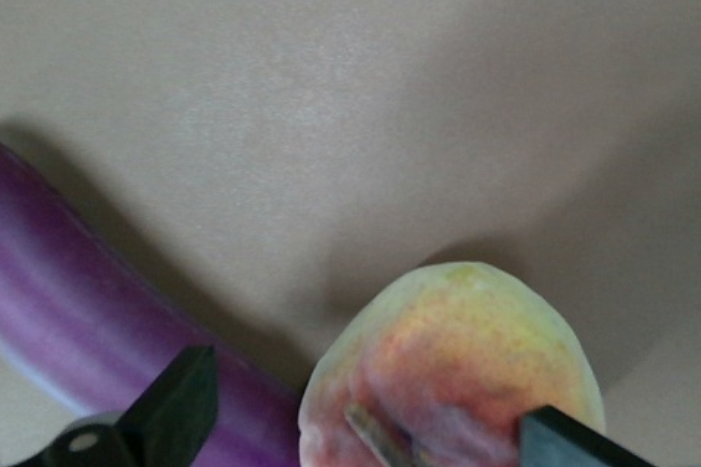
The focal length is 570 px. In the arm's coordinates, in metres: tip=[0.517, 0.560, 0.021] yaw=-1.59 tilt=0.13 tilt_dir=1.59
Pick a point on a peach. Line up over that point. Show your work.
Peach: pixel (450, 379)
Going straight down, the gripper lands at: (386, 361)
Offset right in the picture ~ 0.020 m
Offset up in the picture ~ 0.007 m, ignoring height (the point only appears below the landing spot because of the viewpoint)
Picture right, in the arm's axes = (cos(yaw), sin(yaw)) = (cos(-1.59), sin(-1.59)) = (-0.019, -1.000)
Picture up, in the arm's axes = (-sin(yaw), cos(yaw)) = (1.000, -0.019)
Move = offset right * picture right + offset up * picture up = 0.020 * (-0.019, -1.000) + 0.007 * (1.000, -0.019) = (0.007, -0.020) m
New position = tip + move = (0.517, 0.560) + (0.007, -0.020) = (0.524, 0.540) m
Distance to move = sqrt(0.007**2 + (-0.020)**2) = 0.021 m
Lined up before the move (within 0.02 m)? 0.021 >= 0.02, so no
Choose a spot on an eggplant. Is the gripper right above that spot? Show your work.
Eggplant: pixel (81, 316)
Going straight down, the gripper lands at: (386, 361)
Offset right in the picture ~ -0.091 m
Offset up in the picture ~ 0.012 m
Picture right, in the arm's axes = (cos(yaw), sin(yaw)) = (cos(-1.59), sin(-1.59)) = (-0.019, -1.000)
Picture up, in the arm's axes = (-sin(yaw), cos(yaw)) = (1.000, -0.019)
Move = offset right * picture right + offset up * picture up = -0.091 * (-0.019, -1.000) + 0.012 * (1.000, -0.019) = (0.014, 0.091) m
New position = tip + move = (0.517, 0.560) + (0.014, 0.091) = (0.531, 0.651) m
Distance to move = sqrt(0.014**2 + 0.091**2) = 0.092 m
Lined up (within 0.02 m)? 0.092 >= 0.02, so no
